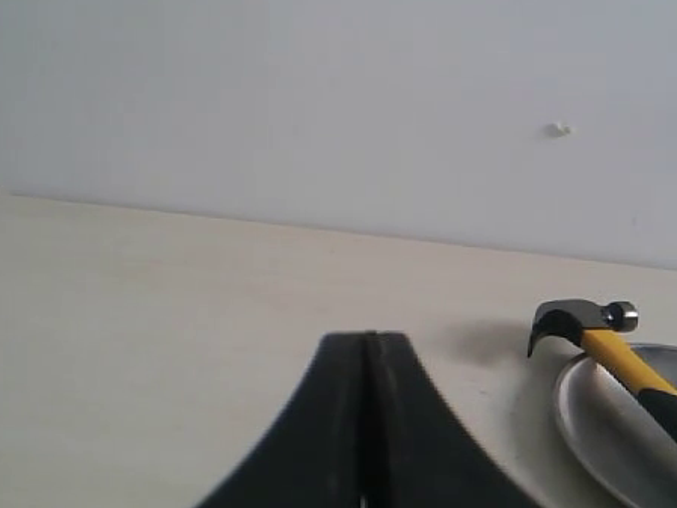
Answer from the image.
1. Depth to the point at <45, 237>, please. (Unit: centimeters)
approximately 66.8 cm
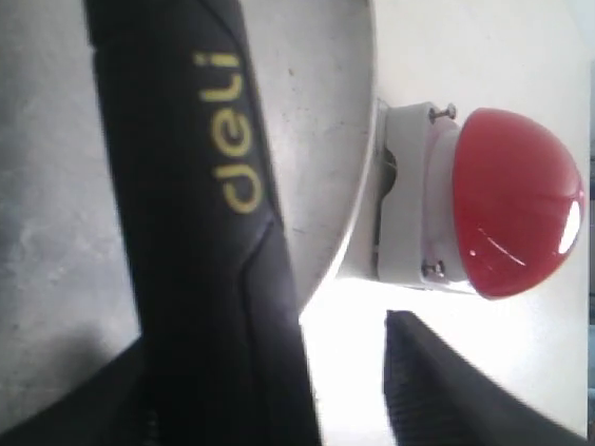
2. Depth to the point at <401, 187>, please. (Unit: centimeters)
approximately 23.4 cm
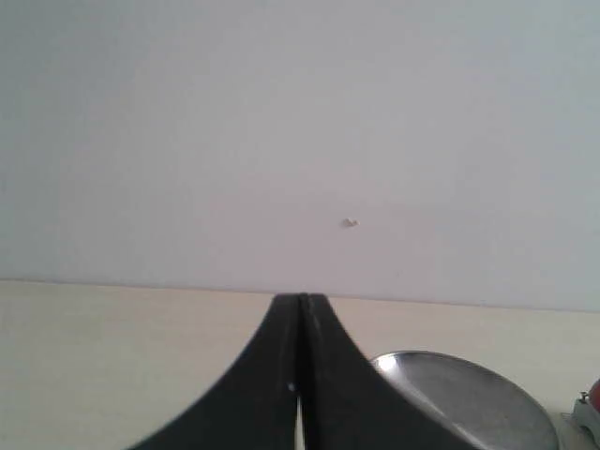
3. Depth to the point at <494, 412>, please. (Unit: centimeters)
approximately 48.9 cm
